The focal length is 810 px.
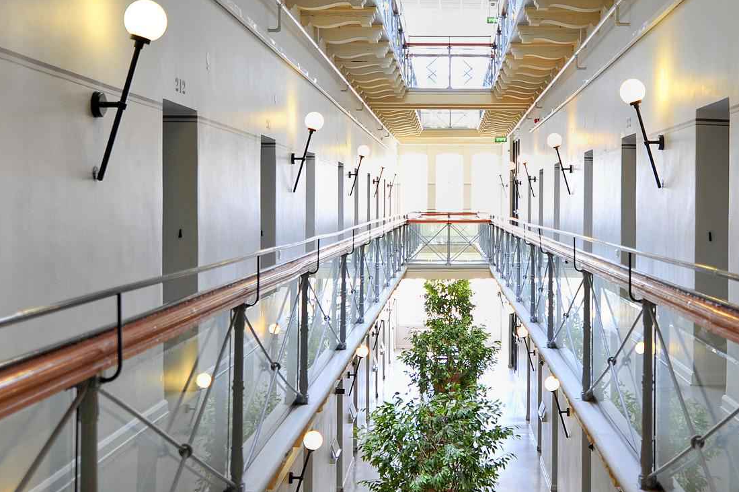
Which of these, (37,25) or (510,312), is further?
(510,312)

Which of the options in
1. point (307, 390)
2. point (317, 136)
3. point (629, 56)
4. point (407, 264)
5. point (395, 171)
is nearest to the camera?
point (307, 390)

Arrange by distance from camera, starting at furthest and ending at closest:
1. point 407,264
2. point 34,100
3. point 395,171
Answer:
1. point 395,171
2. point 407,264
3. point 34,100

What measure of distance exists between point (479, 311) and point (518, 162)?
8151 millimetres

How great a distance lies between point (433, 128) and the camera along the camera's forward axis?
20836 millimetres

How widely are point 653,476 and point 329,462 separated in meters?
5.01

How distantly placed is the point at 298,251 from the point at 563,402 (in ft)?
11.3

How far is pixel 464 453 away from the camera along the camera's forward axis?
5.35 metres

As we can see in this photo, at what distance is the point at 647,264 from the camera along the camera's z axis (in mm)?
6726

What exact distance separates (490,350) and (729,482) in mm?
8231

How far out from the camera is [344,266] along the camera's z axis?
6333 millimetres

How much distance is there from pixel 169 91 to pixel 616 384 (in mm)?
2964

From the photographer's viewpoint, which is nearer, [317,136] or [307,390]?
[307,390]

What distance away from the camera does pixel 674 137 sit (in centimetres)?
562

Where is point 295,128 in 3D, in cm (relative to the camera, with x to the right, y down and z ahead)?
(-75, -123, 860)

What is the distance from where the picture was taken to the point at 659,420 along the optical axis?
294 cm

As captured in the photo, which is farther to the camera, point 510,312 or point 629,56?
point 510,312

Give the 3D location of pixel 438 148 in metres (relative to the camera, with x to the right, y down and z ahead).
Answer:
(2.08, -2.93, 24.25)

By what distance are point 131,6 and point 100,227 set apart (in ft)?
3.39

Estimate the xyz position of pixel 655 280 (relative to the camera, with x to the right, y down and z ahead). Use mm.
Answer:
(1098, 135, 3036)

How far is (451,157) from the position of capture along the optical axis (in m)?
24.4

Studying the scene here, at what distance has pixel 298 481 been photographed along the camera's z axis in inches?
226

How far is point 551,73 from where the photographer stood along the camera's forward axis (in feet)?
39.6
